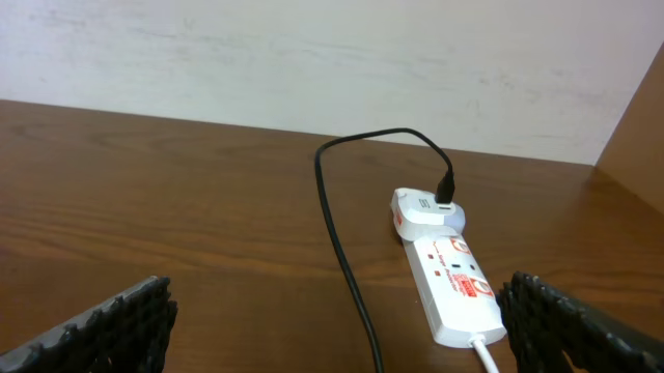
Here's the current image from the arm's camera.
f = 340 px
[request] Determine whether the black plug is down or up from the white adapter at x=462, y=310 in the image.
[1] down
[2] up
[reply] [2] up
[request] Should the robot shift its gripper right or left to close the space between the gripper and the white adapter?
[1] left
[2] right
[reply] [2] right
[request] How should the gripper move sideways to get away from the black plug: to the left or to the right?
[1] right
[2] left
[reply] [2] left
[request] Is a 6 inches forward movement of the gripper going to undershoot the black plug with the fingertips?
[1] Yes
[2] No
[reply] [1] Yes
